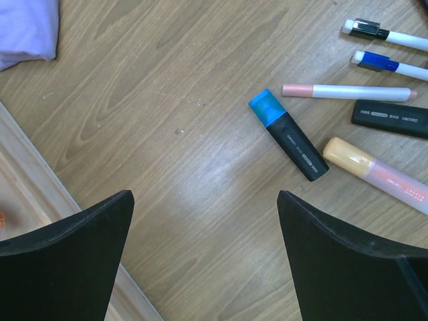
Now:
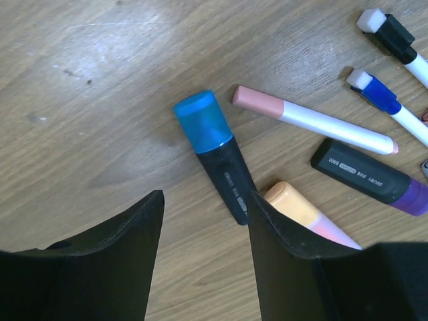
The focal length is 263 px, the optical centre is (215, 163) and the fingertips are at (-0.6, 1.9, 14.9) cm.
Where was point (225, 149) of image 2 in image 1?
[283, 119]
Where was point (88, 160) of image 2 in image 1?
[204, 152]
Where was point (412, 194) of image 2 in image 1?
out of view
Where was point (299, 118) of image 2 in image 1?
[327, 90]
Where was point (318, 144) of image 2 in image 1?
[352, 107]
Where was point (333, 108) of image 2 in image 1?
[352, 81]
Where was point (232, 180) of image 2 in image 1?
[294, 141]
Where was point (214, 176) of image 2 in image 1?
[281, 141]
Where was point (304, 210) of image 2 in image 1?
[359, 157]
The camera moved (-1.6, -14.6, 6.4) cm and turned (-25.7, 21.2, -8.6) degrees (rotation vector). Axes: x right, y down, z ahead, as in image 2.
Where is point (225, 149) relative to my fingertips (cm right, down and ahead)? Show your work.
Same point in image 1: (283, 119)
Lens distortion: small
Without the rotation = (283, 119) rotated by (25.7, -21.2, 8.6) degrees = (203, -13)
Disparity in y = -13 - 149 = -162 px
Pixels from centre = -13 - 163 = -176 px
Depth = (focal length * move down - pixels from centre * move ahead) / disparity = (263 * (-14.6) - (-176) * 6.4) / (-162) = (-3839.8 - (-1126.4)) / (-162) = -2713.4 / (-162) = 16.7 cm
Right of the camera = (x - centre x) * depth / focal length = (225 - 215) * 16.7 / 263 = 0.6 cm
Down from the camera = (y - centre y) * depth / focal length = (149 - 163) * 16.7 / 263 = -0.9 cm
From the fingertips = (right, down, depth) - fingertips = (0.6, -0.9, 16.7) - (-0.6, 1.9, 14.9) = (1.2, -2.8, 1.8) cm
Is that point where the fingertips would close? no
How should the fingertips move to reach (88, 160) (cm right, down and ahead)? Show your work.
Same point in image 1: (204, 152)
Lens distortion: small
Without the rotation = (204, 152) rotated by (25.7, -21.2, 8.6) degrees = (102, 3)
Disparity in y = 3 - 160 = -157 px
Pixels from centre = 3 - 163 = -160 px
Depth = (focal length * move down - pixels from centre * move ahead) / disparity = (263 * (-14.6) - (-160) * 6.4) / (-157) = (-3839.8 - (-1024)) / (-157) = -2815.8 / (-157) = 17.9 cm
Right of the camera = (x - centre x) * depth / focal length = (88 - 215) * 17.9 / 263 = -8.6 cm
Down from the camera = (y - centre y) * depth / focal length = (160 - 163) * 17.9 / 263 = -0.2 cm
From the fingertips = (right, down, depth) - fingertips = (-8.6, -0.2, 17.9) - (-0.6, 1.9, 14.9) = (-8.0, -2.1, 3.0) cm
Is that point where the fingertips would close? no
